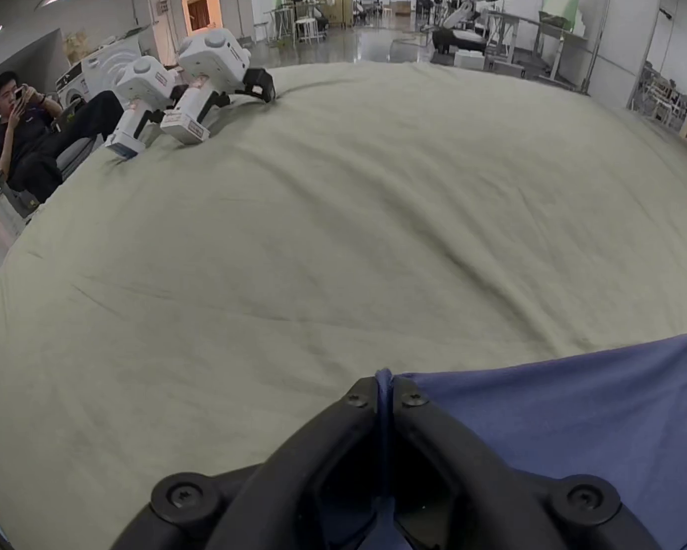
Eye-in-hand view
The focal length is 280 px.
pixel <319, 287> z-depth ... 20.0 centimetres
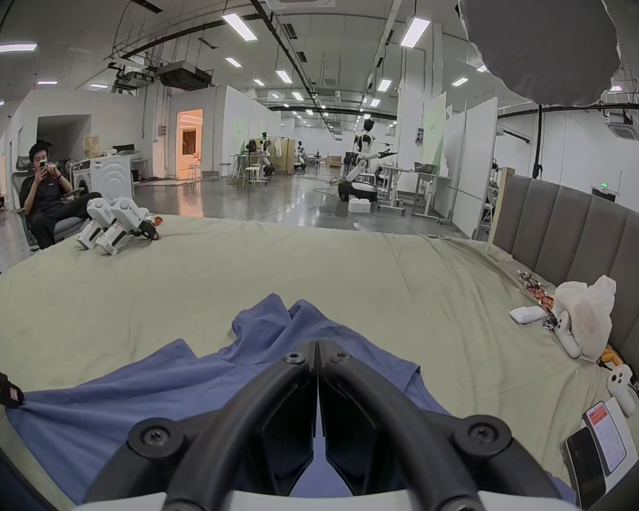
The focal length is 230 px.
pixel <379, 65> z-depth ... 490.9 centimetres
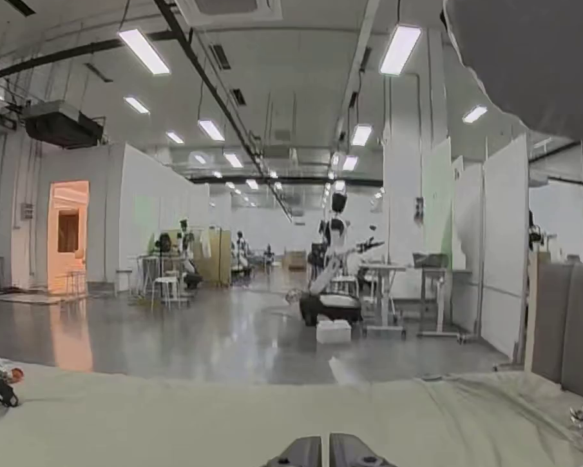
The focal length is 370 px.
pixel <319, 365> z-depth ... 267.1 centimetres
